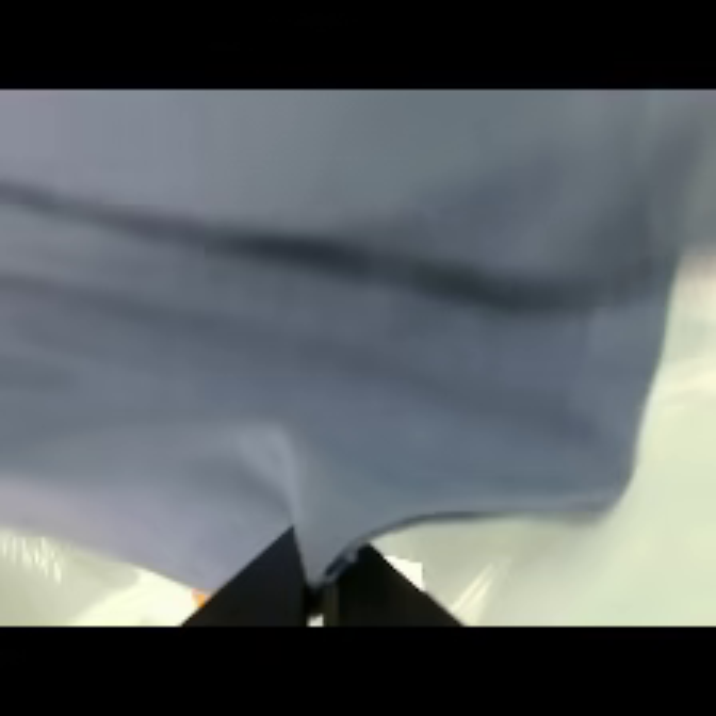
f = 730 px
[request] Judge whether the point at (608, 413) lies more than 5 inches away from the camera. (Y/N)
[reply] Y
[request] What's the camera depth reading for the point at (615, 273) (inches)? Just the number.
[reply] 8.0
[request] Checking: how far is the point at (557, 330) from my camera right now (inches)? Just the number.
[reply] 8.6
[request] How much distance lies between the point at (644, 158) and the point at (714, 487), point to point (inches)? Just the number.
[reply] 3.6
